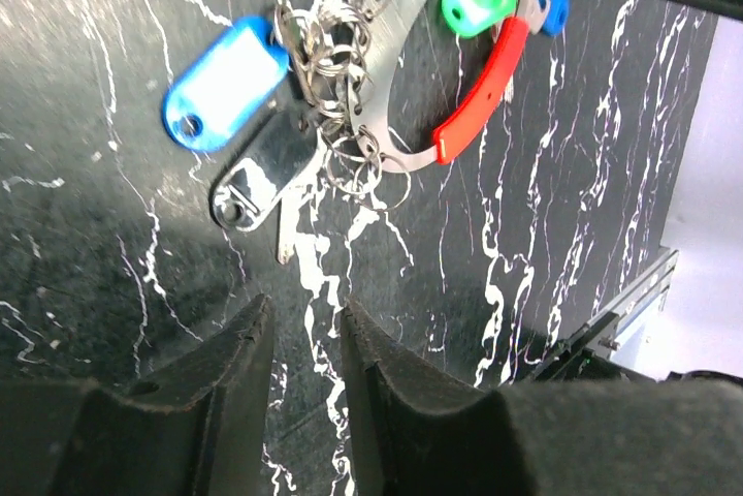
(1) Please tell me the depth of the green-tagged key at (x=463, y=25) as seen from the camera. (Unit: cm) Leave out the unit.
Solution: 18.8
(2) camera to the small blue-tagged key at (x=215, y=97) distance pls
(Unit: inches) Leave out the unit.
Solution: 5.3
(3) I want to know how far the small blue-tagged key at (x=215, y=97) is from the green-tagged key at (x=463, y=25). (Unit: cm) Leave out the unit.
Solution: 11.9
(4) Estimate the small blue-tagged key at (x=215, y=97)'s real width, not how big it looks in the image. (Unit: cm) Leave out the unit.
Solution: 2.2
